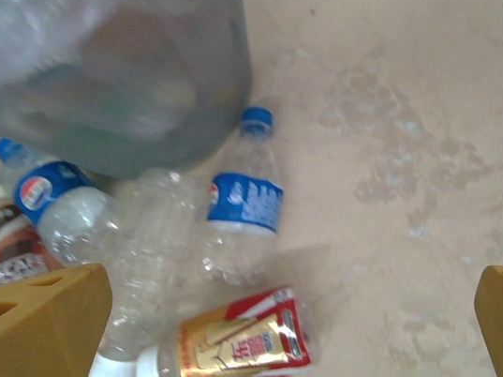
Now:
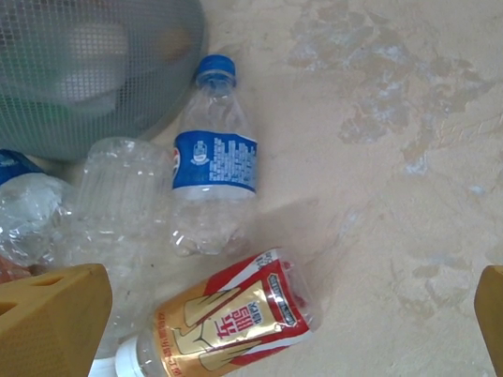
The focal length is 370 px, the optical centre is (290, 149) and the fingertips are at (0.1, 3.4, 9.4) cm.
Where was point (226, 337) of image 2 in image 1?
[239, 359]
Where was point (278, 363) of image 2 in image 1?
out of view
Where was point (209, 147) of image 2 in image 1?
[244, 189]
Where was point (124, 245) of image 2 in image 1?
[160, 264]
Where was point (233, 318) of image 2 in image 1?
[248, 343]
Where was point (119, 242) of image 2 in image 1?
[157, 261]
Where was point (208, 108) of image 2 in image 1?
[247, 154]
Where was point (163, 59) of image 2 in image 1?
[214, 106]
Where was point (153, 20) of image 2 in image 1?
[218, 79]
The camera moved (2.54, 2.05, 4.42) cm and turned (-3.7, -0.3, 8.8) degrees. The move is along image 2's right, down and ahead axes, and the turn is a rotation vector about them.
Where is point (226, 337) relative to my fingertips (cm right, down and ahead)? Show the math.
Same point in image 1: (239, 359)
Lens distortion: small
Corrected for the turn = (239, 359) rotated by (3.7, 0.3, -8.8) degrees = (272, 333)
Disparity in x = 272 − 226 = 46 px
Pixels from centre = 272 − 290 = -18 px
Depth = (focal length × move right − pixels from centre × move ahead) / disparity = (370 × 2.54 − (-18) × 4.42) / 46 = (939.8 − (-79.56)) / 46 = 1019.36 / 46 = 22.2 cm
Right of the camera = (x − centre x) × depth / focal length = (226 − 290) × 22.2 / 370 = -3.8 cm
Down from the camera = (y − centre y) × depth / focal length = (337 − 149) × 22.2 / 370 = 11.3 cm
Offset = (right, down, depth) − fingertips = (-3.8, 11.3, 22.2) − (0.1, 3.4, 9.4) = (-3.9, 7.9, 12.8) cm
Between the fingers? no
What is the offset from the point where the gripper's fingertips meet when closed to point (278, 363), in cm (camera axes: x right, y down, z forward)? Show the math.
Same point in image 1: out of view, so can't triangulate
Depth by eye ≈ 26.3 cm
Right of the camera ≈ -0.9 cm
Down from the camera ≈ 15.4 cm
Offset = (right, down, depth) − fingertips = (-0.9, 15.4, 26.3) − (0.1, 3.4, 9.4) = (-1.0, 12.0, 16.9) cm
Between the fingers? no
